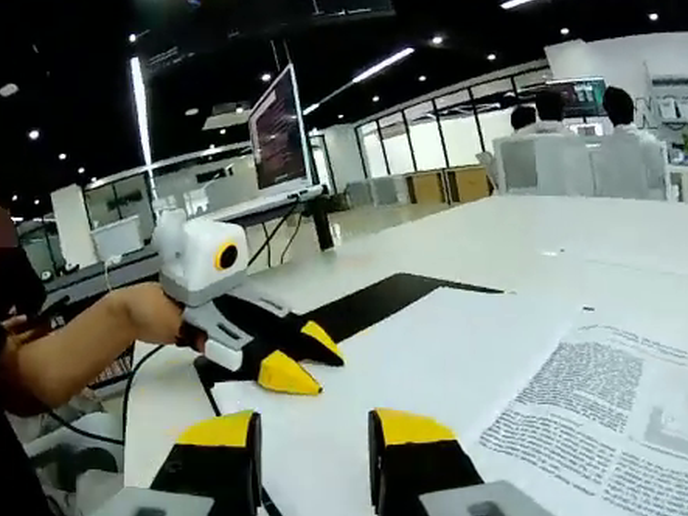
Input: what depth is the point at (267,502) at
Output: 0.139 m
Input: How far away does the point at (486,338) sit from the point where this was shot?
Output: 0.264 m
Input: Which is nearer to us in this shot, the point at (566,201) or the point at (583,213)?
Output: The point at (583,213)
